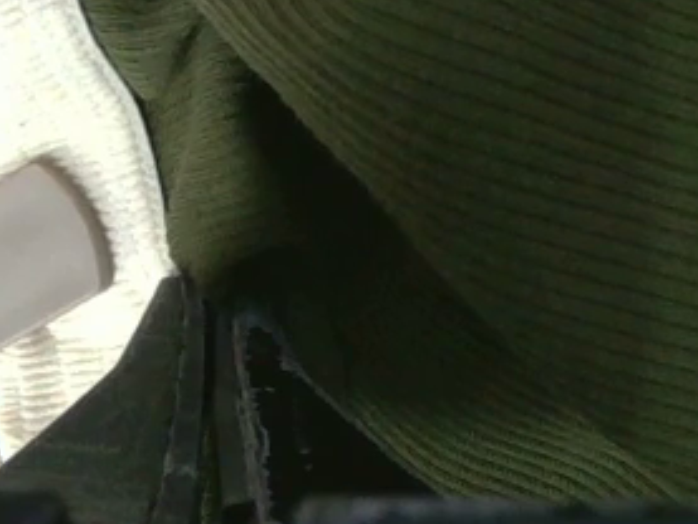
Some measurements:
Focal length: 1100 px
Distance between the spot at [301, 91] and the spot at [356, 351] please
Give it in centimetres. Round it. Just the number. 3
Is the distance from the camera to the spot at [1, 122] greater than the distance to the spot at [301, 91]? yes
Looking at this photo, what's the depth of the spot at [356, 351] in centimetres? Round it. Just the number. 13
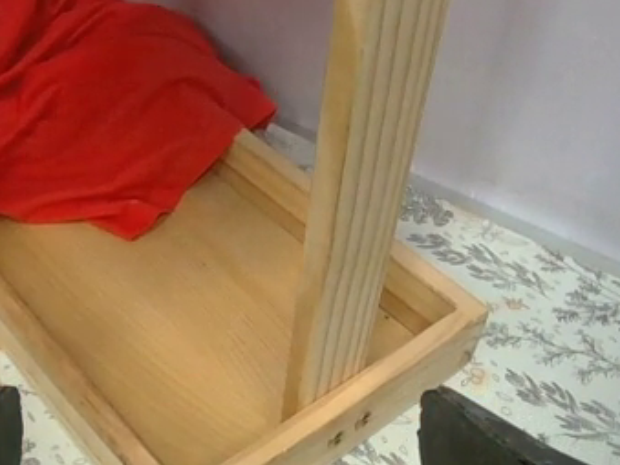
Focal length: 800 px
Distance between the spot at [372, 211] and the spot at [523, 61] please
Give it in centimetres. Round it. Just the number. 29
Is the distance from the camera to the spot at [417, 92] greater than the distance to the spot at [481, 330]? no
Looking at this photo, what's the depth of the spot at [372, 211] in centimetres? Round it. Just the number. 36
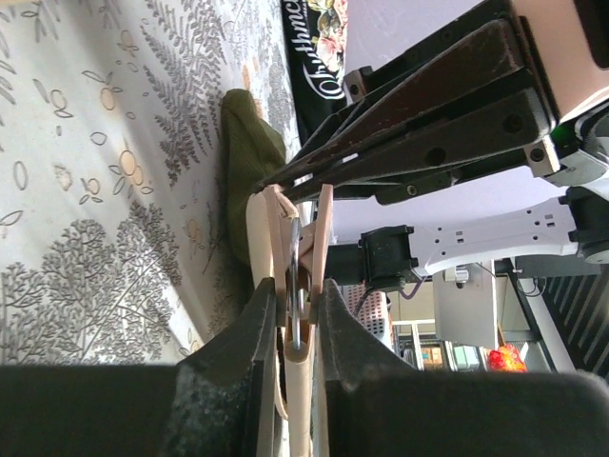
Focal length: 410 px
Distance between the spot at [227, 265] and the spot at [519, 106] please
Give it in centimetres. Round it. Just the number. 18
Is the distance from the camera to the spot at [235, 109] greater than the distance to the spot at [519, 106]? yes
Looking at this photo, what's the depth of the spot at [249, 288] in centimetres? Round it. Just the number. 30
